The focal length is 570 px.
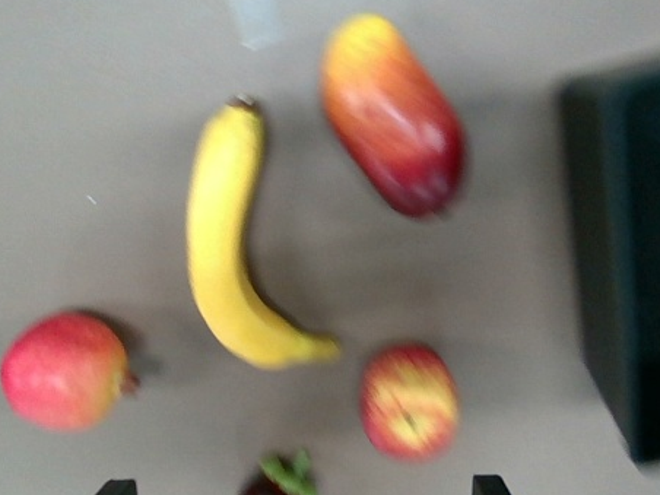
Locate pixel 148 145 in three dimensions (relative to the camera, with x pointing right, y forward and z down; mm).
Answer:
(-117, 372, -66)

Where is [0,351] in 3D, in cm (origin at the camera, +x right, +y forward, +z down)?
(-25.0, 43.0, 7.9)

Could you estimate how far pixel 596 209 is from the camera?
0.332 m

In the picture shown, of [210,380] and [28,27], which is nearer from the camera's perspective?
[28,27]

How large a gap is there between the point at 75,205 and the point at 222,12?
161 millimetres

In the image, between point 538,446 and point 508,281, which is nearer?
point 508,281

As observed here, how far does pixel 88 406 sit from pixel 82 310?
7.6 cm

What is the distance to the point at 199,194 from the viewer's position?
13.70 inches

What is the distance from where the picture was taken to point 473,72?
1.154 feet

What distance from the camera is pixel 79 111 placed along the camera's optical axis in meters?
0.365

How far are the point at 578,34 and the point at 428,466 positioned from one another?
13.47 inches

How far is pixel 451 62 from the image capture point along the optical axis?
0.350 meters

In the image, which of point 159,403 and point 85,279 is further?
point 159,403

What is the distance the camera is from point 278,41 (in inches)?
13.70

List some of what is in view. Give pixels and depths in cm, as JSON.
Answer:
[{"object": "apple", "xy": [409, 402], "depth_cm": 36.7}, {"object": "pink-red fruit", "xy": [64, 370], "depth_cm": 36.2}]

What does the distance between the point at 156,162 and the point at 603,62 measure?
28.9 cm

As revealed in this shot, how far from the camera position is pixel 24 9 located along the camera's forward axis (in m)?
0.344

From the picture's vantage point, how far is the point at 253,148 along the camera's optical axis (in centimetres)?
34.1
